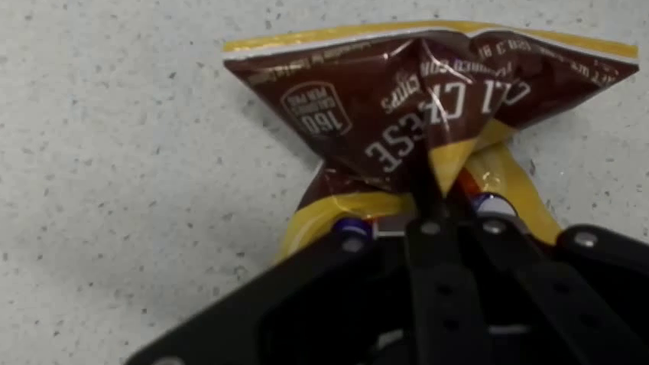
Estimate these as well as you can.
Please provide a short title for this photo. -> Gripper Holding a Snack Bag
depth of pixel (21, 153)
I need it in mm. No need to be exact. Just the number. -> 210
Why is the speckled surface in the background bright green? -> The speckled surface is not bright green; it is a pale grey or off-white colour.
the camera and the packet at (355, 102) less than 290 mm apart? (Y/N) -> Y
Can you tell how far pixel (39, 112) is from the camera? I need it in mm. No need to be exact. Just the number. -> 207
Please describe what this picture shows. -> A black gripper is pinching a crumpled brown and yellow snack bag, with printed text that includes the word "chips", above a pale speckled surface.
